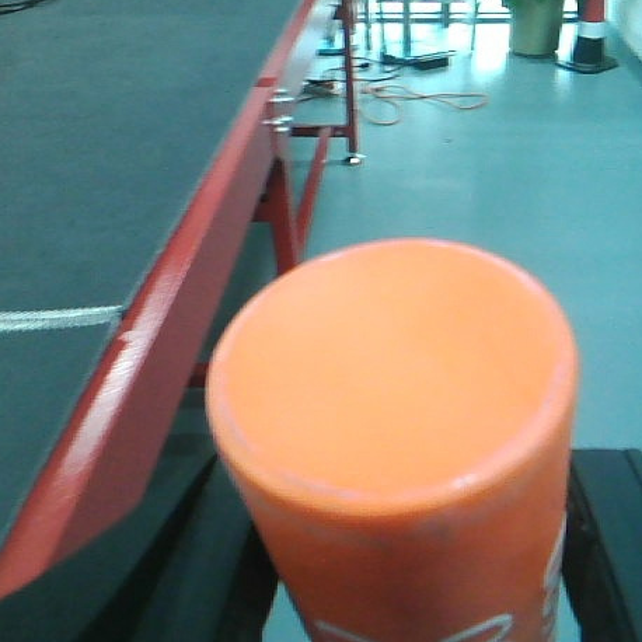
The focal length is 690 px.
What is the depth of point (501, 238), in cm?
267.1
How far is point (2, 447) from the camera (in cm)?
49.6
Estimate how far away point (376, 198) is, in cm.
299.3
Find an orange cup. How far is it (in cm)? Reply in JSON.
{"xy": [393, 384], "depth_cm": 8.4}
